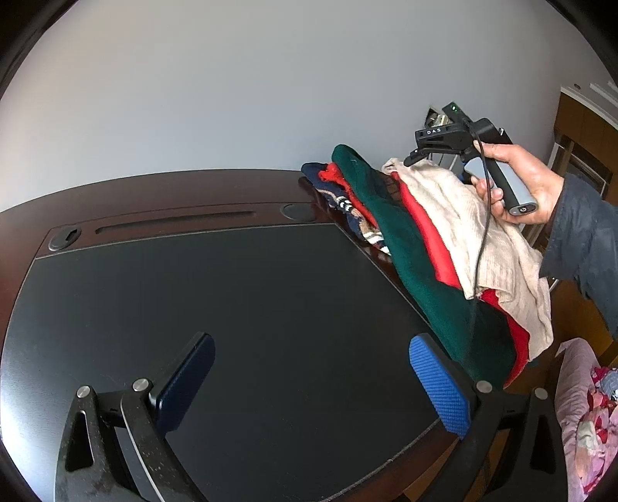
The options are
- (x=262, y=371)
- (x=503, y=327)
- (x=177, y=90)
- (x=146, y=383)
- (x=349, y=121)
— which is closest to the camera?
(x=146, y=383)

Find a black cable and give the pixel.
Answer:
(483, 240)

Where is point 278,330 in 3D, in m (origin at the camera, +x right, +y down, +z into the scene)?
(-0.025, 0.055, 0.190)

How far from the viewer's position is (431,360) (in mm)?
83

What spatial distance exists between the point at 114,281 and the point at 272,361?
153 mm

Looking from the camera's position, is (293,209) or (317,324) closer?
(317,324)

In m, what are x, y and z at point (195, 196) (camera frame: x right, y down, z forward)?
(-0.164, -0.096, 0.306)

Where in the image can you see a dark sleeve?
[583, 247]

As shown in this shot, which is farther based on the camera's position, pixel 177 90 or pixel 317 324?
pixel 177 90

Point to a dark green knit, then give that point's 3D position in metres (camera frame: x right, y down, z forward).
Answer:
[417,278], at (0.133, 0.019, 0.272)

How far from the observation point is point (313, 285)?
0.247 metres

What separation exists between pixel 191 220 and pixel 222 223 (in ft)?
0.130

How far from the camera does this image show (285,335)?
0.188m

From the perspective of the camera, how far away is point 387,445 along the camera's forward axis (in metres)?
0.131

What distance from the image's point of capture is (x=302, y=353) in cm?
17.9

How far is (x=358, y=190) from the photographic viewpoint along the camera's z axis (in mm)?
395

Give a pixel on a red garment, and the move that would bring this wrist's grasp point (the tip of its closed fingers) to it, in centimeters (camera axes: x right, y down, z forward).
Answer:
(433, 239), offset (16.6, -6.6, 15.9)

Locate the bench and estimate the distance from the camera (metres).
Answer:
[162,201], 0.273 metres

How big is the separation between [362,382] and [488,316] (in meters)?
0.185

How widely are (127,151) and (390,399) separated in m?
0.586

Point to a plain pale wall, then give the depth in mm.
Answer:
[270, 77], 388 mm

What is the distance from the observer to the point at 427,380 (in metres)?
0.084

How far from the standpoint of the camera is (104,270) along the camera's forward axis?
15.9 cm
